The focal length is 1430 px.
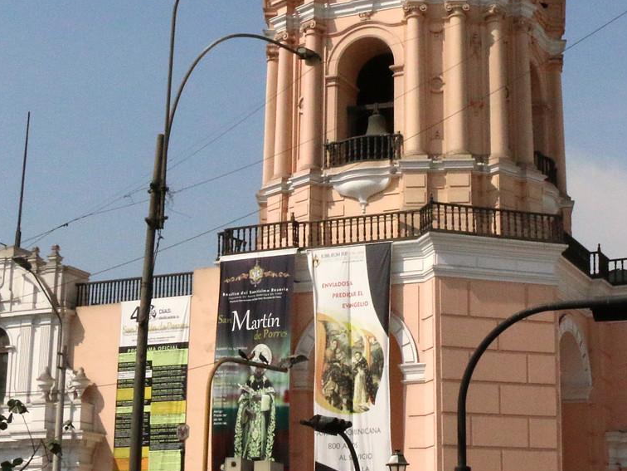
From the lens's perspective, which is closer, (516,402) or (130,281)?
(516,402)

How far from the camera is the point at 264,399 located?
98.9 ft

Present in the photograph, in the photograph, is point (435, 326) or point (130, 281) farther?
point (130, 281)

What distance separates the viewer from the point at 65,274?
36.1m

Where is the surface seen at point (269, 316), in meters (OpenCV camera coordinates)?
(-0.93, 1.71, 30.78)

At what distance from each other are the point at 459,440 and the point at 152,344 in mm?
17876

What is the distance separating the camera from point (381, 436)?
2925 cm

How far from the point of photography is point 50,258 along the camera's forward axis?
36307mm

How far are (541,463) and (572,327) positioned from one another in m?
4.63

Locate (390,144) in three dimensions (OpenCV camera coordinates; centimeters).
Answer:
(174, -204, 3212)

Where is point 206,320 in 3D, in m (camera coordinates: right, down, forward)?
(-2.45, 1.94, 33.21)

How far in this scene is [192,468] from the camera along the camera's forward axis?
32171mm

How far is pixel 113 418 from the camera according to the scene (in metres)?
34.6

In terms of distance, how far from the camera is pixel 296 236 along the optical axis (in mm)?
31851

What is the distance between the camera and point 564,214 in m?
34.0

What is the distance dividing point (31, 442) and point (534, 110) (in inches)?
579

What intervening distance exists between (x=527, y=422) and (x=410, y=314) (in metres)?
3.32

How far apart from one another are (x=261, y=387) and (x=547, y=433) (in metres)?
6.06

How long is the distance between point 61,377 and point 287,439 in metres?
6.93

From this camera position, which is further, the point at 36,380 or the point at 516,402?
the point at 36,380

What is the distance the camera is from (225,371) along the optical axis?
101 feet
